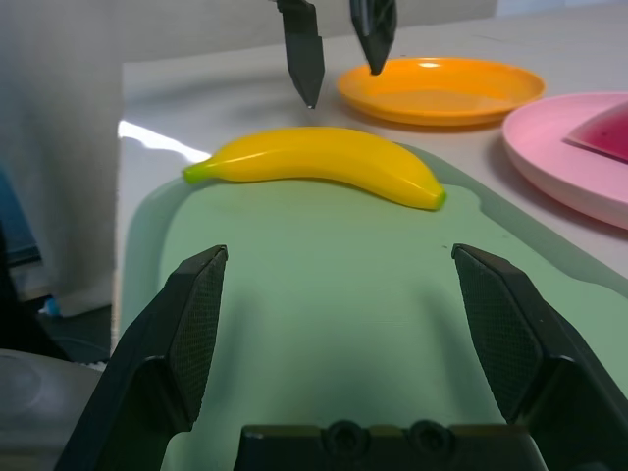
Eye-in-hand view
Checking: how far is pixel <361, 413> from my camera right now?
137 mm
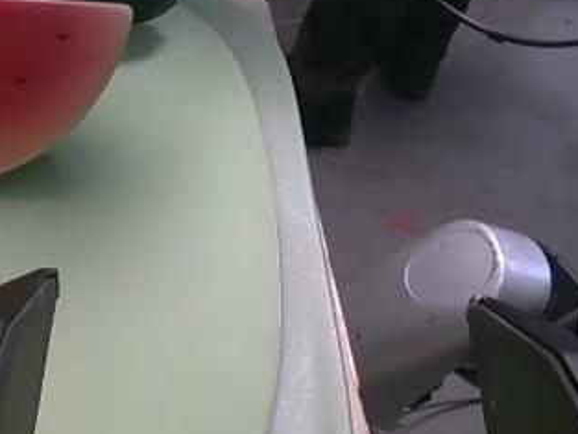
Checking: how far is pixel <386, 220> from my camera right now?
1392 mm
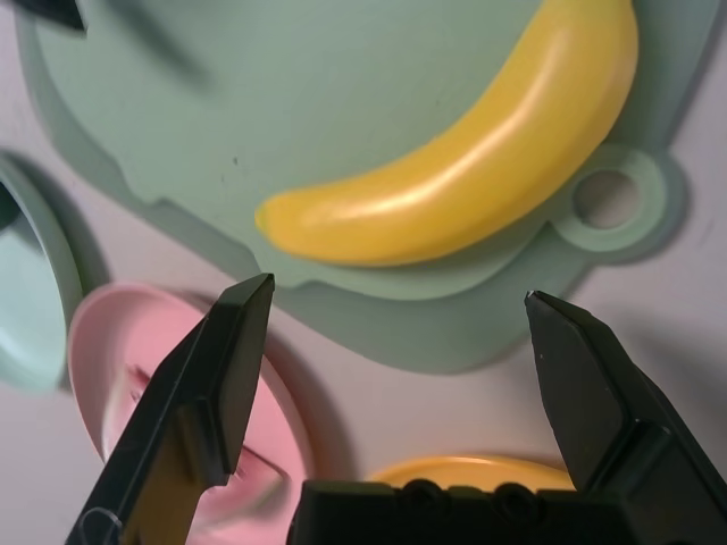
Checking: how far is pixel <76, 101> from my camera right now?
279 mm
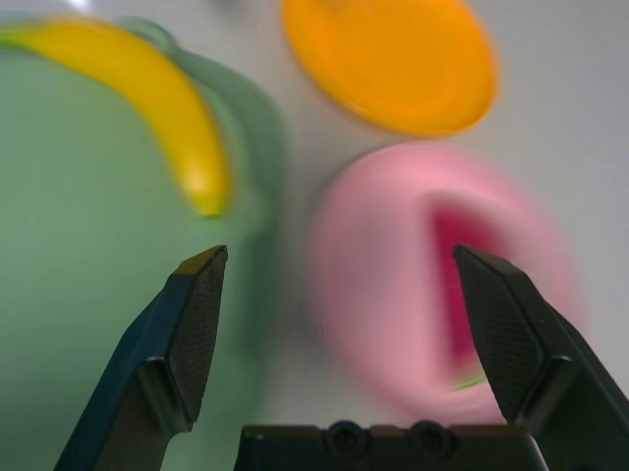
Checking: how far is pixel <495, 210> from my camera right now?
313 mm
